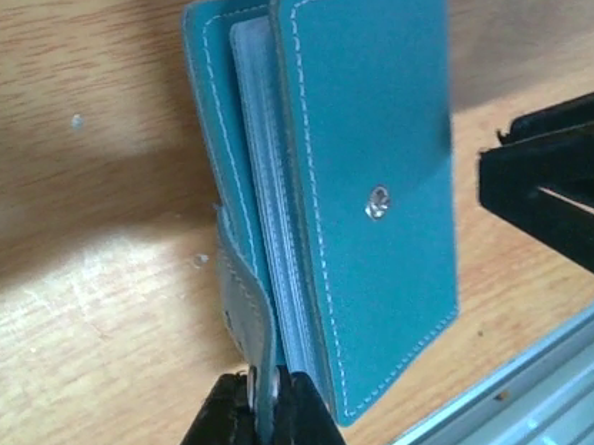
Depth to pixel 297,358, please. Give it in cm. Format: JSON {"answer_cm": 12.9}
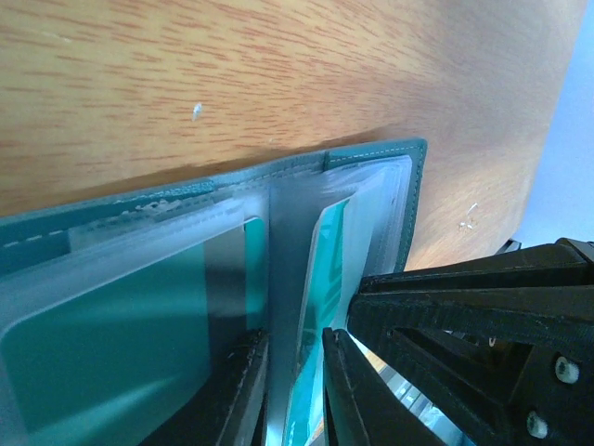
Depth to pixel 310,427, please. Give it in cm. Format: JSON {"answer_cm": 11.4}
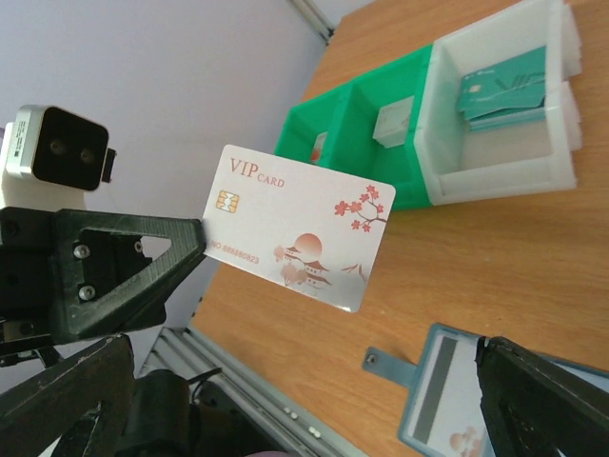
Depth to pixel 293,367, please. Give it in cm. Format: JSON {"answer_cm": 43.8}
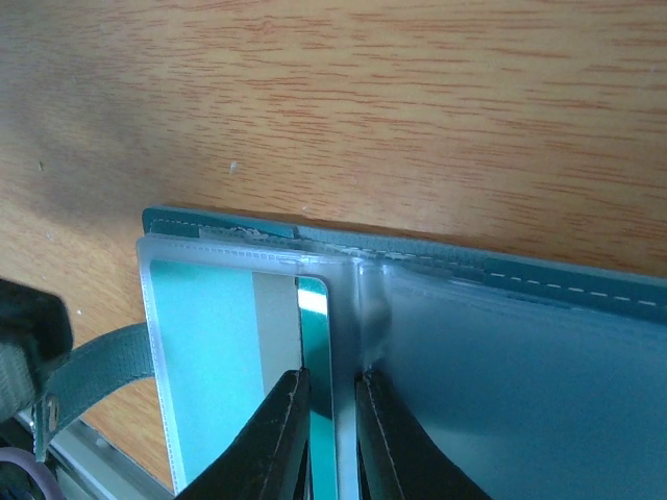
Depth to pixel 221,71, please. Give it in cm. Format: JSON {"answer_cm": 9.8}
